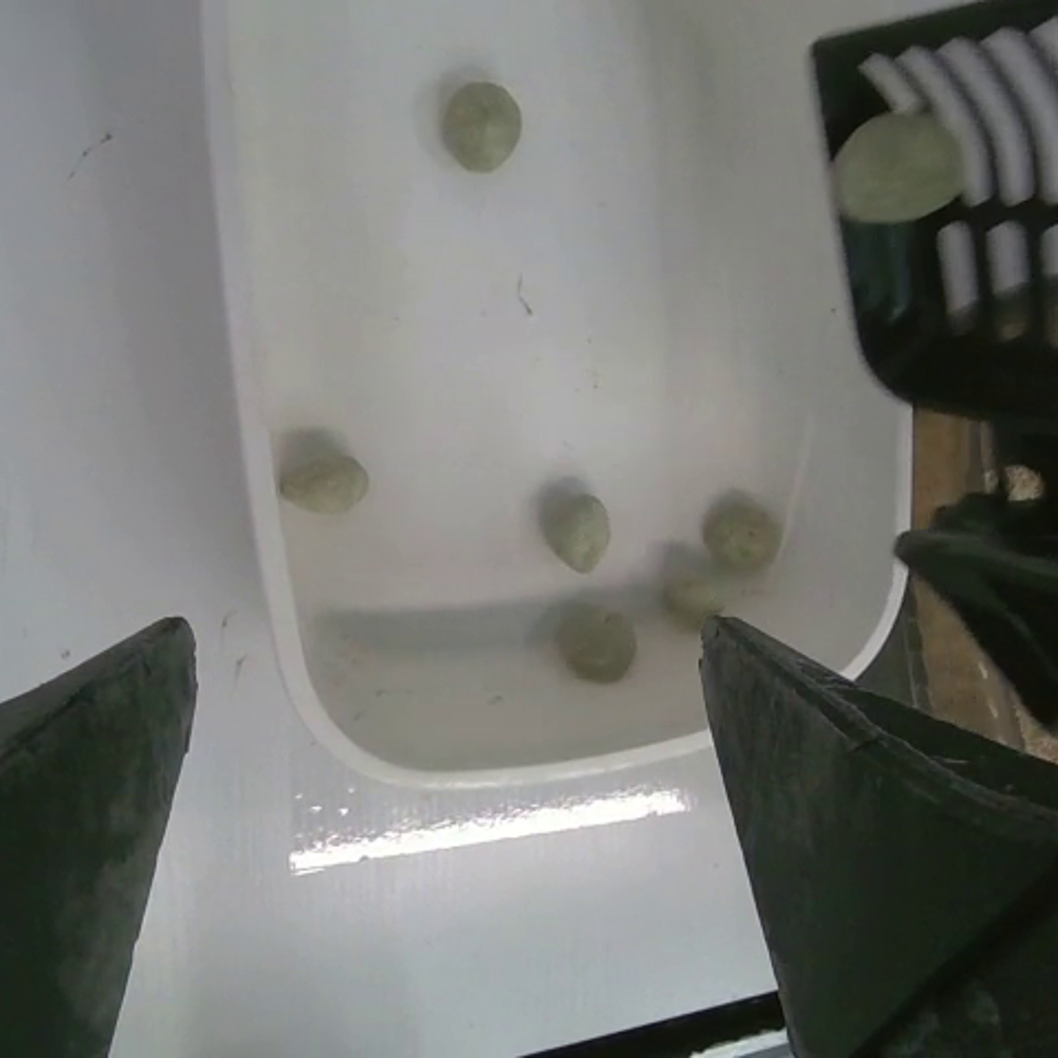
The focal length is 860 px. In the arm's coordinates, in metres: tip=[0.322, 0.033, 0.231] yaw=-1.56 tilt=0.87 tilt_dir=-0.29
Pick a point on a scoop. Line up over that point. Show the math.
Scoop: pixel (1001, 243)
Going straight down, the gripper lands at: (279, 548)
Gap right in the picture ≈ 0.164 m
Gap up in the picture ≈ 0.088 m
Picture right, in the arm's axes = (cos(yaw), sin(yaw)) = (cos(-1.56), sin(-1.56)) = (0.011, -1.000)
Picture up, in the arm's axes = (-sin(yaw), cos(yaw)) = (1.000, 0.011)
Move = gap right × picture right + gap up × picture up = 0.164 × (0.011, -1.000) + 0.088 × (1.000, 0.011) = (0.090, -0.163) m
Goal = tip + move = (0.322, 0.033) + (0.090, -0.163) = (0.412, -0.130) m
Length of the move = √(0.090² + (-0.163)²) = 0.186 m
Lined up before moving (within 0.02 m)? 0.186 ≥ 0.02, so no
